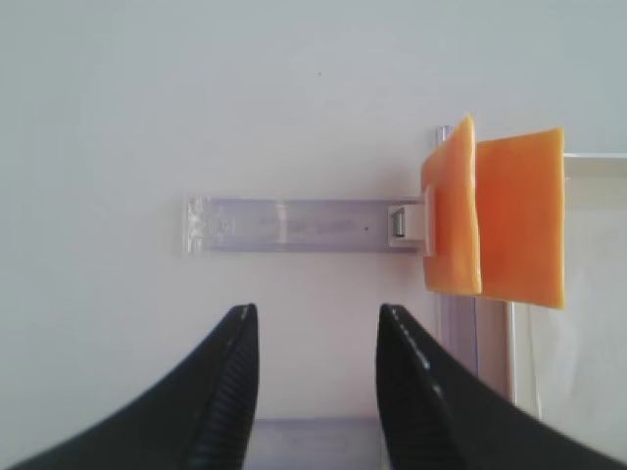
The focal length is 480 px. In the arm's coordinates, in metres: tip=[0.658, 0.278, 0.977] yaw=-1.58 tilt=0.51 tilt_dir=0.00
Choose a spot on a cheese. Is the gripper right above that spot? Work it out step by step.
Cheese: pixel (496, 221)
Going straight down, the gripper lands at: (314, 296)
Gap right in the image ≈ 0.099 m
Gap up in the image ≈ 0.042 m
Image right, in the arm's axes = (cos(yaw), sin(yaw)) = (cos(-1.58), sin(-1.58)) = (-0.009, -1.000)
Image up, in the arm's axes = (-sin(yaw), cos(yaw)) = (1.000, -0.009)
Move = gap right · image right + gap up · image up = 0.099 · (-0.009, -1.000) + 0.042 · (1.000, -0.009) = (0.041, -0.099) m
New position = tip + move = (0.658, 0.278) + (0.041, -0.099) = (0.699, 0.179) m
Length of the move = √(0.041² + (-0.099)²) = 0.107 m
Lined up (within 0.02 m)? 0.107 ≥ 0.02, so no
